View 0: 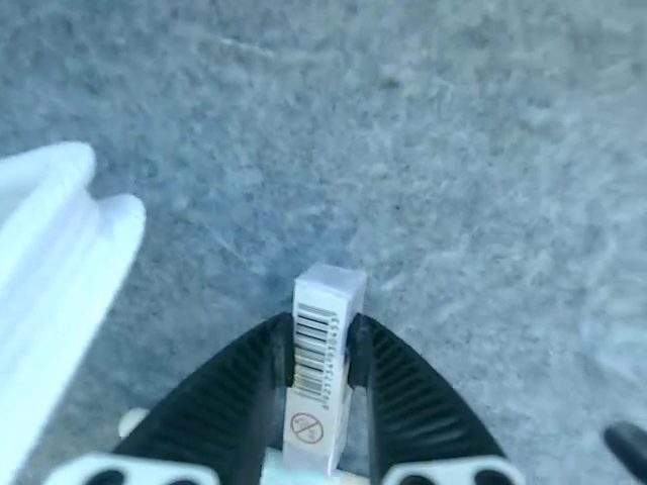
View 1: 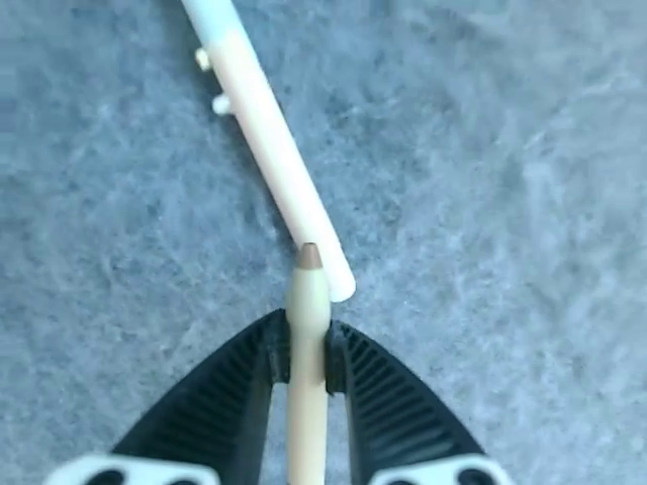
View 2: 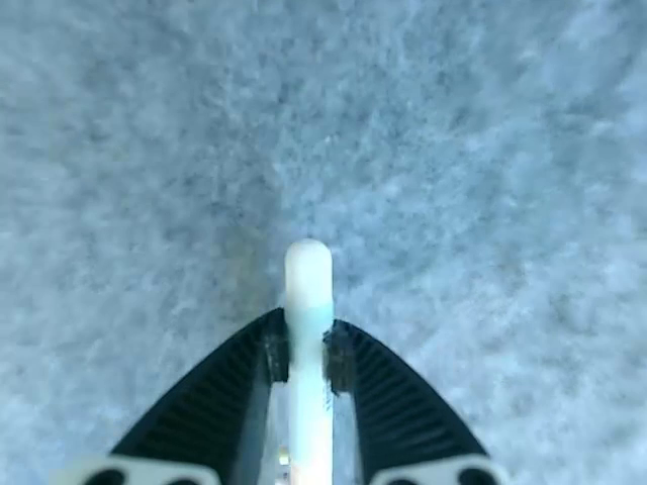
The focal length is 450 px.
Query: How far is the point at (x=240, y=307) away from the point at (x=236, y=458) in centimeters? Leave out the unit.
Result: 5.7
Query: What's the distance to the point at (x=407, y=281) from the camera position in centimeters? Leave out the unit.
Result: 13.1
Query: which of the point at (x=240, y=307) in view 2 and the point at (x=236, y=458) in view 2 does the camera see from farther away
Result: point at (x=240, y=307) in view 2
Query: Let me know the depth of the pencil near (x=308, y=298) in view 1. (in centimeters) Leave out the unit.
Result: 11.8
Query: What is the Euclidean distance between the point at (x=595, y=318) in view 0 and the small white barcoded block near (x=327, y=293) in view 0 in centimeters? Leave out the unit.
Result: 7.9
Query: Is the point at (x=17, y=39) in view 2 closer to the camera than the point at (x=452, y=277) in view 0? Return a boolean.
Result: true
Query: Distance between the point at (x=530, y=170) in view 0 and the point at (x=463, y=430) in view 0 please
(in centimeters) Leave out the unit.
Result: 6.8
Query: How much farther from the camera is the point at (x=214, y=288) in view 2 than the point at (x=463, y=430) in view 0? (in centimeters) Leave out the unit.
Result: 4.4
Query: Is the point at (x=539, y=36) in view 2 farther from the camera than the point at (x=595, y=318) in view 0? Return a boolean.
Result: false
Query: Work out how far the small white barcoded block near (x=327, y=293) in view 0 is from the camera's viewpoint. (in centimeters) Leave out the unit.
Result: 11.1
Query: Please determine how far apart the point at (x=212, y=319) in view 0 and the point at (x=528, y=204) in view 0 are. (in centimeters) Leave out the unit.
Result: 9.6
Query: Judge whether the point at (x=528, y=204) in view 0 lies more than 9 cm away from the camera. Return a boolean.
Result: true
